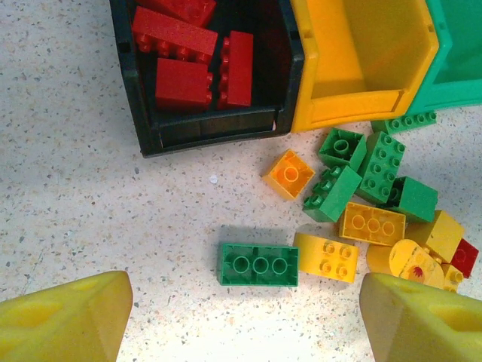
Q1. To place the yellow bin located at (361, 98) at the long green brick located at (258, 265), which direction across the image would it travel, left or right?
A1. Left.

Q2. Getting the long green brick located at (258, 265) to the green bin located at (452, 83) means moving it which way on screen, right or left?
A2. Right.

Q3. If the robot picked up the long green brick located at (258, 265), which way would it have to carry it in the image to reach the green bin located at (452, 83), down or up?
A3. Up.

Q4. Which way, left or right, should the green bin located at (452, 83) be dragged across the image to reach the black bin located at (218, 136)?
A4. Left.

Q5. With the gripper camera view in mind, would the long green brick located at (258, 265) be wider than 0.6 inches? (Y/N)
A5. Y.

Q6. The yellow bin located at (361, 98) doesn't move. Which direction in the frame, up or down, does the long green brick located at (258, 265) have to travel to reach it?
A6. Up.

